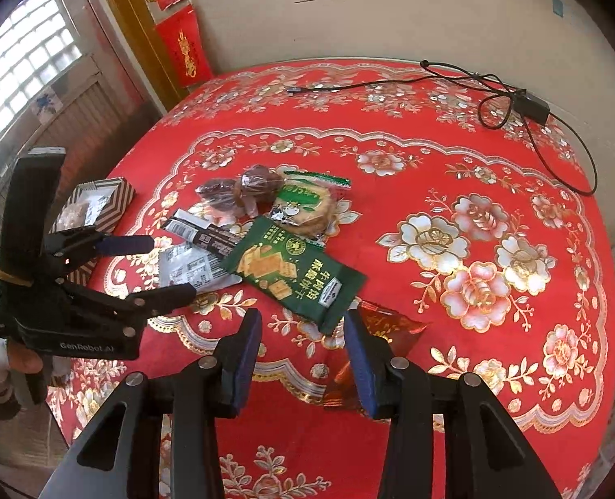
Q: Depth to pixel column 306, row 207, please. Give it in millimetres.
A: About 196 millimetres.
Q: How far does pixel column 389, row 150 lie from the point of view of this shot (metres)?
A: About 0.246 metres.
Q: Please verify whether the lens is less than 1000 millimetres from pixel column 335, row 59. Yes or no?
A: Yes.
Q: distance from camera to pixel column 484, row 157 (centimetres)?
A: About 21.9 centimetres.
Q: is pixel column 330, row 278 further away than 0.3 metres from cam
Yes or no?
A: No.
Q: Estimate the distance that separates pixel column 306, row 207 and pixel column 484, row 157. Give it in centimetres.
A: About 21.6 centimetres.
